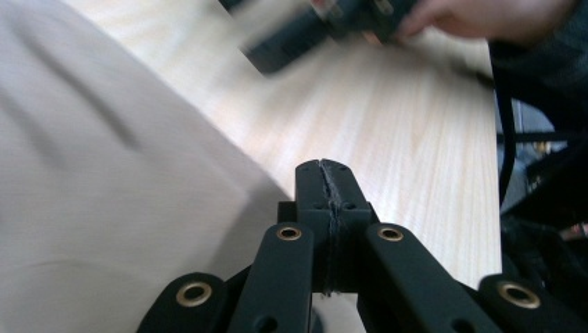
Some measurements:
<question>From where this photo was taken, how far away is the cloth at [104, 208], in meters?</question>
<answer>As far as I can tell, the cloth at [104, 208] is 0.12m from the camera.</answer>
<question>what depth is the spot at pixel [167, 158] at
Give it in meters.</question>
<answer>The scene depth at the spot at pixel [167, 158] is 0.14m.</answer>
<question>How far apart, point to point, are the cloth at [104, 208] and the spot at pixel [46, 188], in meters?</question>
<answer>The cloth at [104, 208] and the spot at pixel [46, 188] sit about 0.02m from each other.</answer>
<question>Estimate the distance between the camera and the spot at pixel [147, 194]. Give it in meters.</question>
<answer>Relative to the camera, the spot at pixel [147, 194] sits at a depth of 0.13m.</answer>
